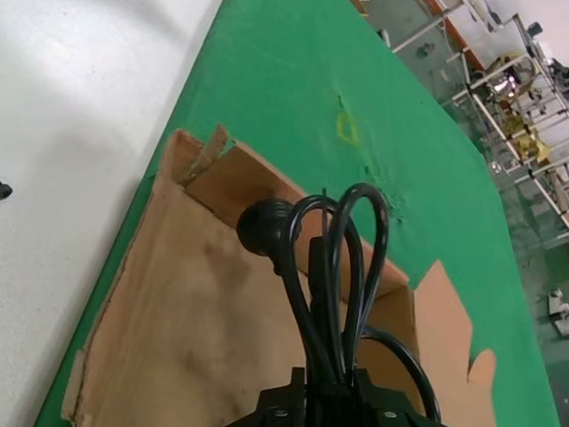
Is the distance from the camera to the surface at x=191, y=142 greater than the distance to the surface at x=543, y=305? True or false?
Answer:
False.
From where this photo was taken, how far away is the brown box floor @ x=184, y=320? Answer in cm. Don't guess: give 'can't see it' if it isn't shown.
Answer:
About 25.3 cm from the camera.
